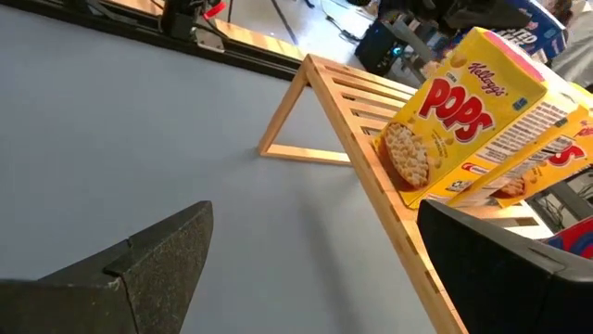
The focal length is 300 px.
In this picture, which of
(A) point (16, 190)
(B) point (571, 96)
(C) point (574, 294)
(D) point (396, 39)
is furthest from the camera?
(D) point (396, 39)

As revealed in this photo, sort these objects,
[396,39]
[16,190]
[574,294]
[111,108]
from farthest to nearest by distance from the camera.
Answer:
[396,39]
[111,108]
[16,190]
[574,294]

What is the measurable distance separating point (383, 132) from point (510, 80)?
10.3cm

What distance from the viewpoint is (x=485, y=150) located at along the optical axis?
0.195 meters

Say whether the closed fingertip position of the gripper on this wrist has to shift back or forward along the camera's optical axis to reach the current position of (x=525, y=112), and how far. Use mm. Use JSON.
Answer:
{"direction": "forward", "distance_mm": 64}

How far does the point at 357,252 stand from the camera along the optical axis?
1.352 ft

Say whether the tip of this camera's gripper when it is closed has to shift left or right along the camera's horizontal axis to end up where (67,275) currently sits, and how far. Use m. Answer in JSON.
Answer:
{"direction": "left", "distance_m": 0.056}

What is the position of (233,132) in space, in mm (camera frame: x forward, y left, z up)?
(457, 92, 49)

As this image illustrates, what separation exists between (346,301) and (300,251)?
0.078 metres

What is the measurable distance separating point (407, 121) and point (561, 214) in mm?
3236

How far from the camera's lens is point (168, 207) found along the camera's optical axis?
0.326 m

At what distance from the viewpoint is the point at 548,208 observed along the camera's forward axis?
265.2cm

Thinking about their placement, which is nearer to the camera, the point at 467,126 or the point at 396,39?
the point at 467,126

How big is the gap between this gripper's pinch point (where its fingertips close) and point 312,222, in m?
0.309

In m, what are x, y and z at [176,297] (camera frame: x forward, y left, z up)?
(0.081, 0.032, -0.036)

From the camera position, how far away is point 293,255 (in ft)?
1.183

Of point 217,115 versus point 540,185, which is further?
point 217,115

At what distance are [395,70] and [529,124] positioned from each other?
11.763ft

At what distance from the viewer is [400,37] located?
10.086 feet

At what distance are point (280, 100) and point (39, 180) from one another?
39.3 cm

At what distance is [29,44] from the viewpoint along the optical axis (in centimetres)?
38.1

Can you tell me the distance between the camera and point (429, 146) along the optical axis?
0.223 meters

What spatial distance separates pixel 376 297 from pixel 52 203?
1.208 feet

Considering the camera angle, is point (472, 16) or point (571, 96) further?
point (472, 16)

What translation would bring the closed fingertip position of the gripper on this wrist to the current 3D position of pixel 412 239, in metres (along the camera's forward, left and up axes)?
(0.108, -0.075, -0.036)

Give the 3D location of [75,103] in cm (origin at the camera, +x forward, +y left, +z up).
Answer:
(35.7, 26.2, 7.3)

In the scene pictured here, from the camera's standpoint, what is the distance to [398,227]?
225 millimetres
